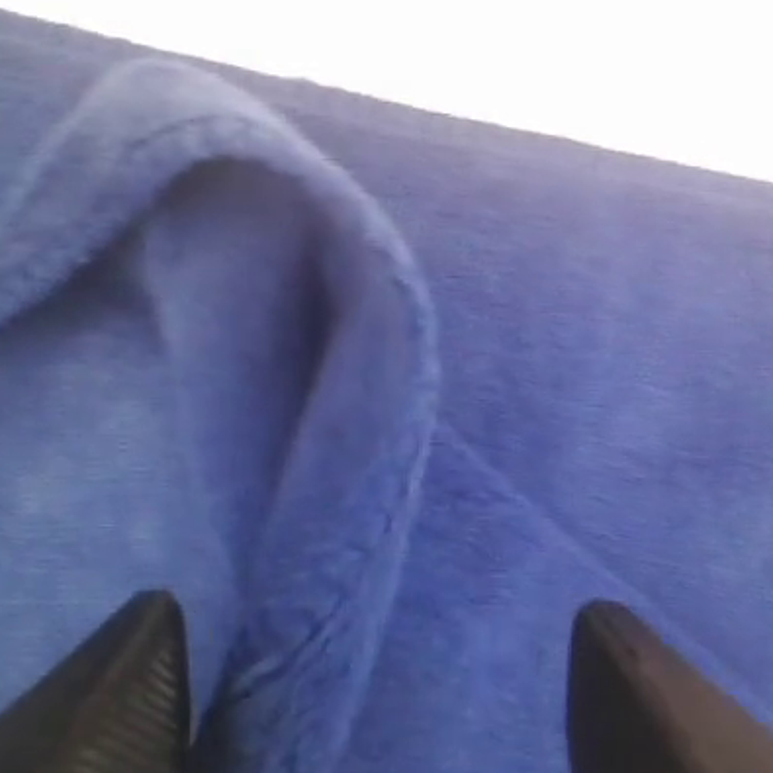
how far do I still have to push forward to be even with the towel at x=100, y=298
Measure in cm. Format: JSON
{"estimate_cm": 6.9}
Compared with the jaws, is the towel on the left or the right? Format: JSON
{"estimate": "left"}
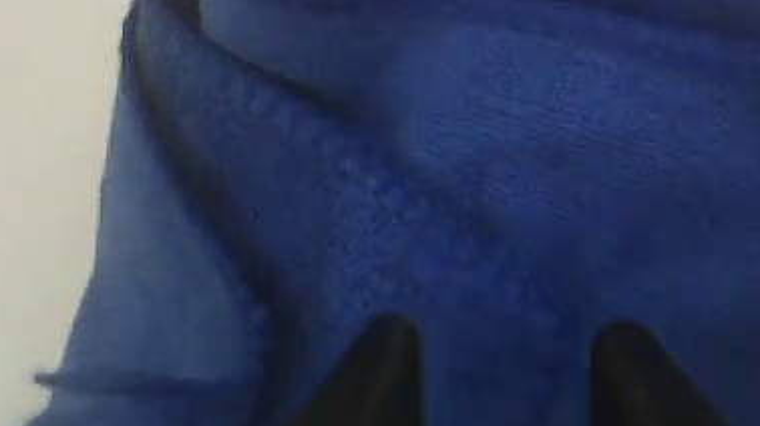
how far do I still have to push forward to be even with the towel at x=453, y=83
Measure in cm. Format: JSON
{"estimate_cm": 4.7}
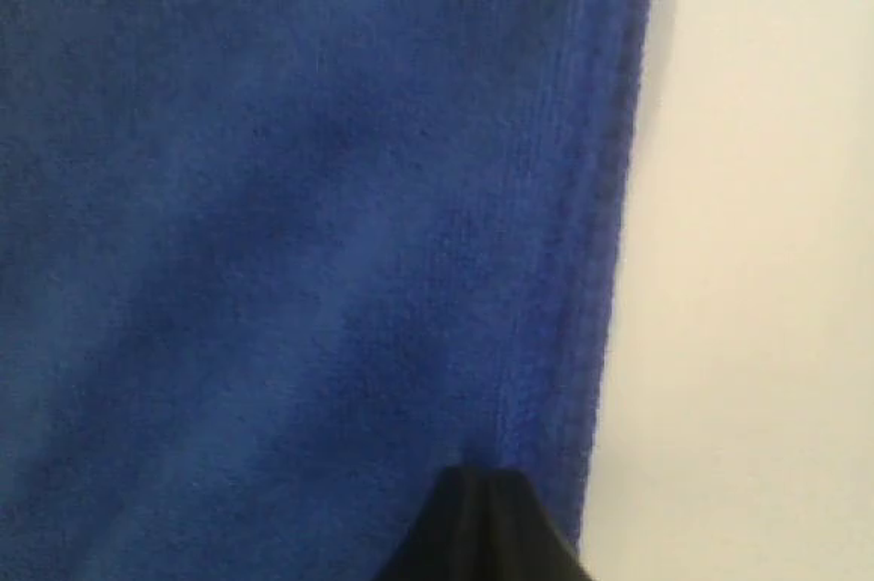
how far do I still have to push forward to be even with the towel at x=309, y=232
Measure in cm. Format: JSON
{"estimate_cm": 2.6}
